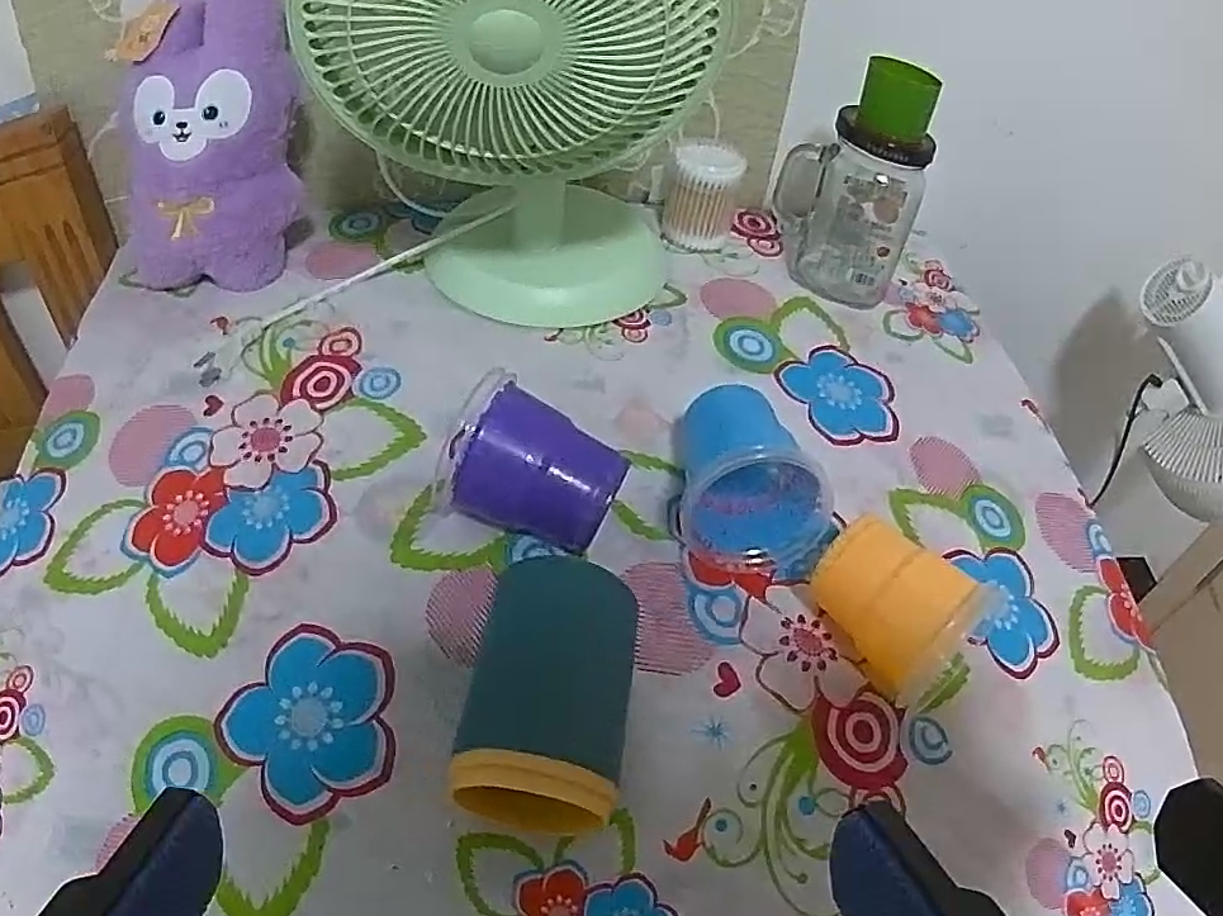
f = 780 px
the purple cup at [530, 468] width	0.079 metres
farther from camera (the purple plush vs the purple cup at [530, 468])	the purple plush
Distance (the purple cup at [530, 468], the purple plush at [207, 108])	0.346 metres
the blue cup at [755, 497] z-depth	0.385 metres
